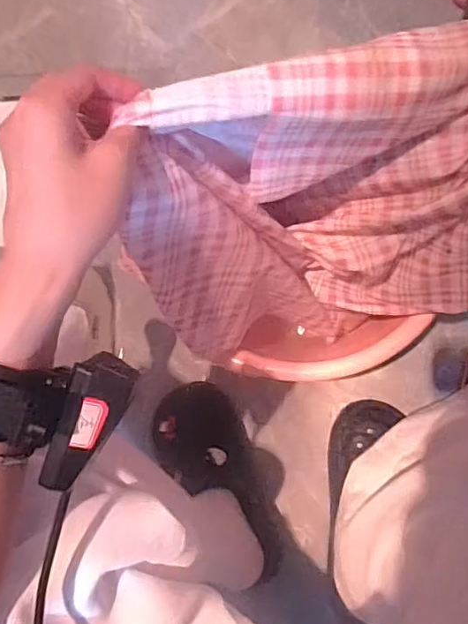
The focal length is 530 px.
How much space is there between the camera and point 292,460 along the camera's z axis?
0.732m

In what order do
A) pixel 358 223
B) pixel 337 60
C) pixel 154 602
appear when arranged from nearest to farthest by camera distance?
pixel 337 60 → pixel 154 602 → pixel 358 223

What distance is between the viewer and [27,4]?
2.741ft

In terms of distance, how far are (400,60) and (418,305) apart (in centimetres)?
27.7

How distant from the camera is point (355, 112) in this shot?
32.1 cm

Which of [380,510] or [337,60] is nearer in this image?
[337,60]

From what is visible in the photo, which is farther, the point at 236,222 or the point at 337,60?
the point at 236,222

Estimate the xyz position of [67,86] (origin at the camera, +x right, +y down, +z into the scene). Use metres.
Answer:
(-0.086, -0.117, 0.272)

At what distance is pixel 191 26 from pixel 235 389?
0.561m

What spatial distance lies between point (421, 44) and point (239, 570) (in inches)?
22.29

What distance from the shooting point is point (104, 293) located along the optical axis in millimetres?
762

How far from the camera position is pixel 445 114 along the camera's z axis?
0.351 meters

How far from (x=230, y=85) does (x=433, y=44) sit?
135mm

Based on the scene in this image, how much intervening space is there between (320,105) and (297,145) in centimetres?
4.0

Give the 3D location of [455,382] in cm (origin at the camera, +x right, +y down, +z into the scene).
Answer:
(29.9, 9.5, 70.8)

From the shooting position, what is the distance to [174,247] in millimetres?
368

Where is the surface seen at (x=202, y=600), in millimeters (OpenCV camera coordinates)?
(-23, 218, 414)

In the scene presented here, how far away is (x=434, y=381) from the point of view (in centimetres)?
71.1

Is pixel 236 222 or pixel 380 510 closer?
pixel 236 222

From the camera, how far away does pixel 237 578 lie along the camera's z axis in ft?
2.032

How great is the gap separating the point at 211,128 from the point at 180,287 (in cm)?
11.9

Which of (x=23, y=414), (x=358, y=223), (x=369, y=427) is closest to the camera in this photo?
(x=23, y=414)

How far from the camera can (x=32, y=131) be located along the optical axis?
25.8cm
